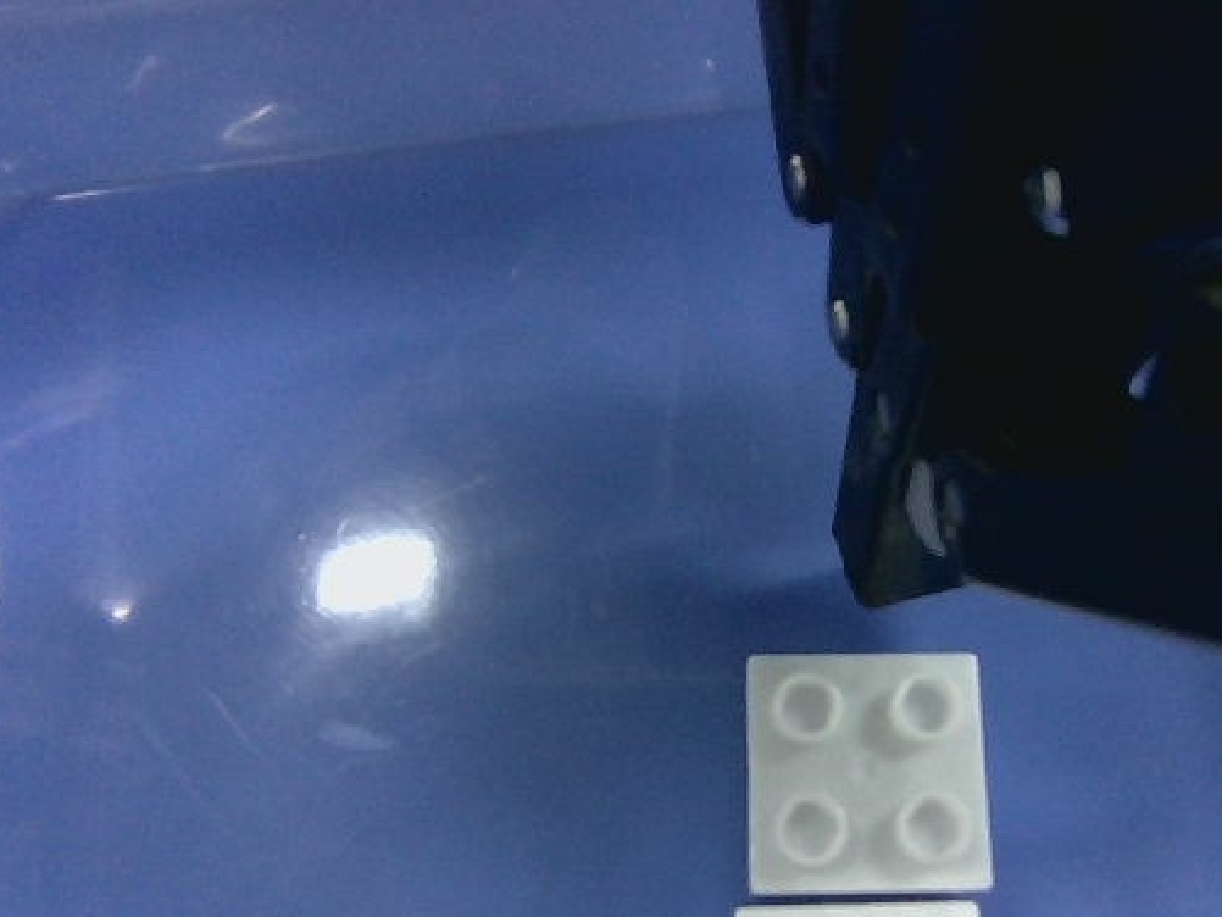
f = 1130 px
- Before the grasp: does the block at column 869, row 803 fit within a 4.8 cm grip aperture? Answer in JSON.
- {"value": true}
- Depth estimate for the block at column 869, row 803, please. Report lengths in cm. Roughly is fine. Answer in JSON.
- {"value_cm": 15}
